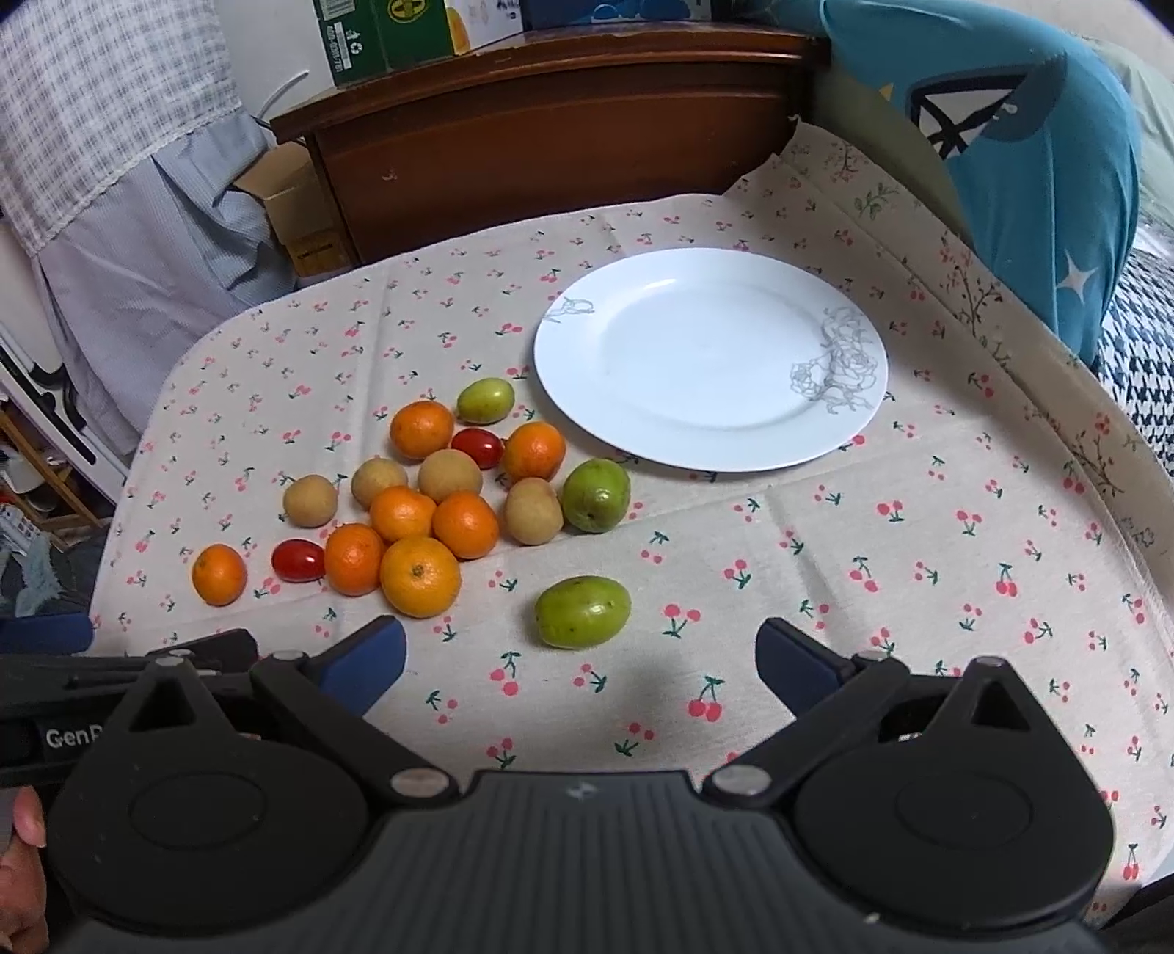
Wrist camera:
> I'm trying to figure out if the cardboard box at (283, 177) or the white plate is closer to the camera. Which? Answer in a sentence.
The white plate is the nearer one.
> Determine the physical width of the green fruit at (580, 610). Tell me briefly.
Around 1.4 inches, I'd say.
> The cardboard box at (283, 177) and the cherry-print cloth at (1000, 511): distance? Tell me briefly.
About 34.0 inches apart.
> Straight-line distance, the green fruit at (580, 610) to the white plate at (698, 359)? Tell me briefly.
Looks like 6.9 inches.
